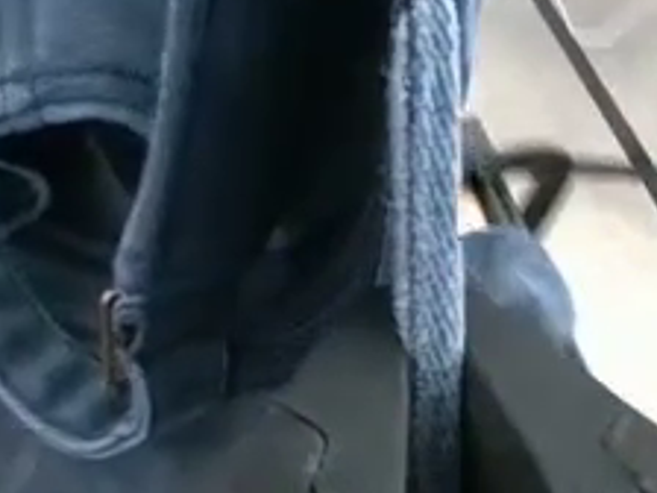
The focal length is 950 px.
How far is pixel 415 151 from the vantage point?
0.088 meters

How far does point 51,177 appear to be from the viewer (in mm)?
159

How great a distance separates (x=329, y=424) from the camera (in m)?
0.072

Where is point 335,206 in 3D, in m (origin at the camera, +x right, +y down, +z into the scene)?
(0.001, -0.006, 0.130)

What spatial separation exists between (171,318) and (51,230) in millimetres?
40

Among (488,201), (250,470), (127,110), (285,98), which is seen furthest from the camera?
(488,201)

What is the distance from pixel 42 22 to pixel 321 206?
5.4 centimetres

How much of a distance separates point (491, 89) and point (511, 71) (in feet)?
0.466

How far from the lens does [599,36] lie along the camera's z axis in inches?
113.48

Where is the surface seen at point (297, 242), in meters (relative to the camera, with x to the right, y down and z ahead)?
(-0.004, -0.001, 0.134)

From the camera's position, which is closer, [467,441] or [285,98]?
[467,441]

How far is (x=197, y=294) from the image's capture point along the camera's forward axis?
0.432 feet

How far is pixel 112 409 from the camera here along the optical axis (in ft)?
0.476

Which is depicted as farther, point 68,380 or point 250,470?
point 68,380

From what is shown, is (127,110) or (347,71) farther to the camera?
(127,110)

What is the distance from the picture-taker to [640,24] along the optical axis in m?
3.033

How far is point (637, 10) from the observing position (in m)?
3.080

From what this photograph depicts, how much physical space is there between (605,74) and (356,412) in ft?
9.299

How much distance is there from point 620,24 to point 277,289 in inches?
121.32

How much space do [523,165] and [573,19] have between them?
2281mm

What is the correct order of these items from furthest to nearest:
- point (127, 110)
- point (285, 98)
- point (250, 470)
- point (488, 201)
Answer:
1. point (488, 201)
2. point (127, 110)
3. point (285, 98)
4. point (250, 470)

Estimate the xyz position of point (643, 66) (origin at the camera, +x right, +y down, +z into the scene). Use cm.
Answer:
(95.3, -54.8, 282.6)

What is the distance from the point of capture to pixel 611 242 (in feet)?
7.209
